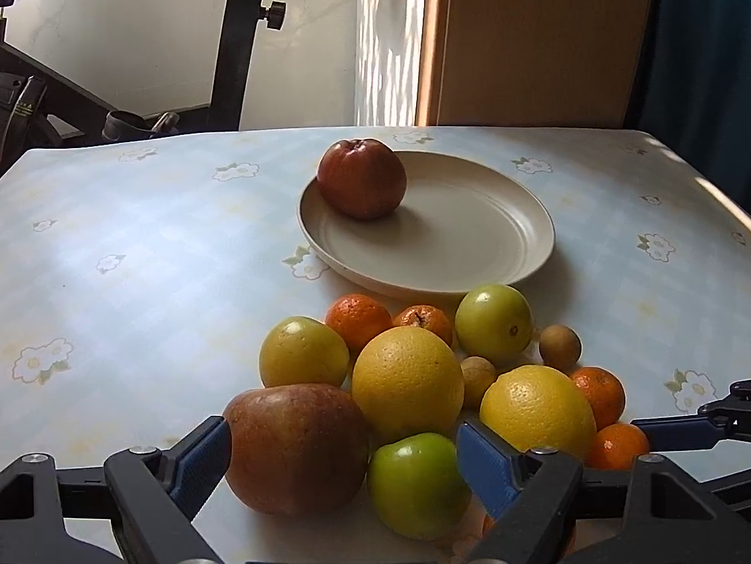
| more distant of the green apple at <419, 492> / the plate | plate |
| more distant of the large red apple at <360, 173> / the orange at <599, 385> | large red apple |
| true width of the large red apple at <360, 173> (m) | 0.068 |
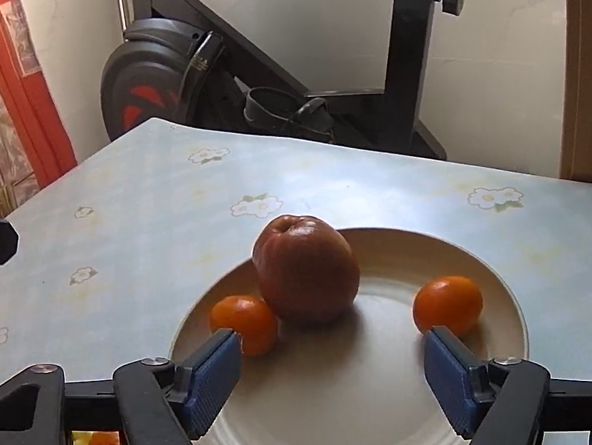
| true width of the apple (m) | 0.060 |
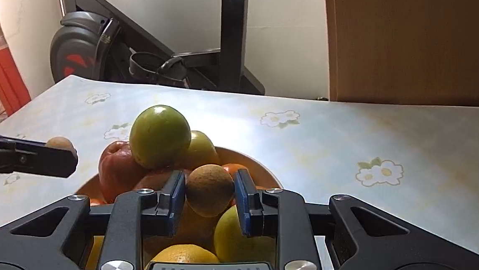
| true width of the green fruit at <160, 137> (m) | 0.048 |
